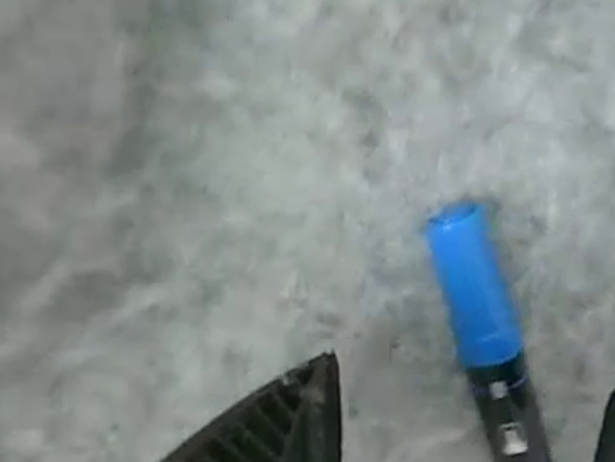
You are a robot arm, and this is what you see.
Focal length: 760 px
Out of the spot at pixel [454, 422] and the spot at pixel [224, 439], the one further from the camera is the spot at pixel [454, 422].
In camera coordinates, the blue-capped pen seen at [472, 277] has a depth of 12cm.
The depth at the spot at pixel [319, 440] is 12cm.
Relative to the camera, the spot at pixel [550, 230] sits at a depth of 13cm.
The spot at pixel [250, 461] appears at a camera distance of 11cm.
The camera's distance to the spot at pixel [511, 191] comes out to 13cm.
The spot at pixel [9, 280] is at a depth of 13cm.
